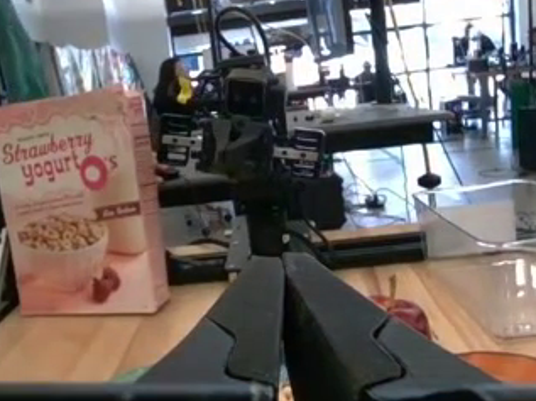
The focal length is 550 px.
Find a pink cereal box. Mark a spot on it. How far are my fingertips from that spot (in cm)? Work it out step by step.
Where the fingertips would meet: pixel (287, 269), depth ≈ 10.9 cm
Pink cereal box: pixel (71, 142), depth ≈ 66.8 cm
Ahead = object depth - fingertip depth = 66.8 - 10.9 = 55.9 cm
Right of the fingertips ≈ -20.8 cm
Down from the fingertips ≈ -5.8 cm
Straight-line distance = √(ahead² + right² + down²) = √(55.9² + (-20.8)² + (-5.8)²) = 59.9 cm
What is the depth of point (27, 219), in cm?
69.4
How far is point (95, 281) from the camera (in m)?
0.69
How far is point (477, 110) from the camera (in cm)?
565.0
